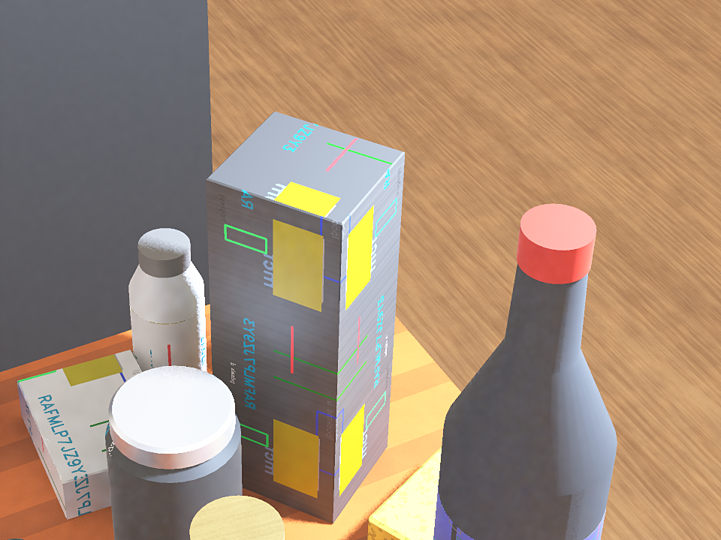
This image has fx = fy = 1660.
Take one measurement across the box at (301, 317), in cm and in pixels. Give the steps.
Actual span ≈ 10.4 cm
Edges: (210, 312), (394, 323)
Apparent span = √((394 − 210)² + (323 − 312)²) = 184 px
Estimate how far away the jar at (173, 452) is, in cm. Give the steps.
Actual span ≈ 6.8 cm
Edges: (107, 454), (240, 451)
Apparent span = √((240 − 107)² + (454 − 451)²) = 133 px
Depth = focal length × actual span ÷ apparent span = 1660 × 6.8 ÷ 133 = 84.9 cm
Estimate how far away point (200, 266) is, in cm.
138.3
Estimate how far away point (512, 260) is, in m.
2.397
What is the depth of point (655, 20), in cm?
293.8
